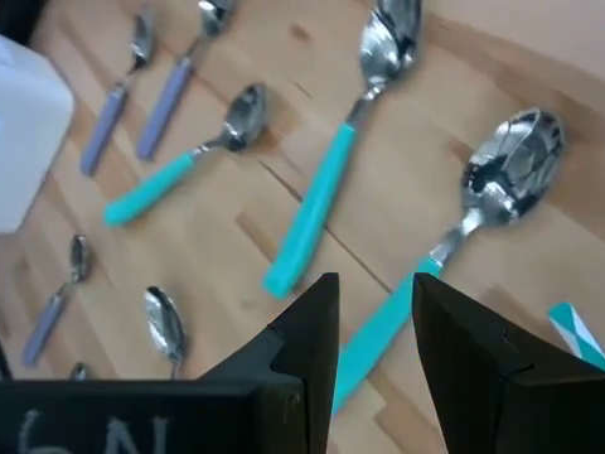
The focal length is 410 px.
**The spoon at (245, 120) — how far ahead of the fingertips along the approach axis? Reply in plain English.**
The forward offset of the spoon at (245, 120) from the gripper's fingertips along the gripper's pointing direction is 18.6 cm.

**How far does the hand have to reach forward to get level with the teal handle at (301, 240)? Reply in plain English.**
In the pointing direction, the distance still to close between the jaws and the teal handle at (301, 240) is 12.8 cm.

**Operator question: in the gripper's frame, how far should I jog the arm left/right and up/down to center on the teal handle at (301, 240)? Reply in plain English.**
Aligning the claw with the teal handle at (301, 240) in the gripper's own frame takes 3.6 cm to the left and 3.9 cm down.

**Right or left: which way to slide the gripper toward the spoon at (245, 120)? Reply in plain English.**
The lateral correction needed for the spoon at (245, 120) is to the left.

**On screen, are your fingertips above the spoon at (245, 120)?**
No.

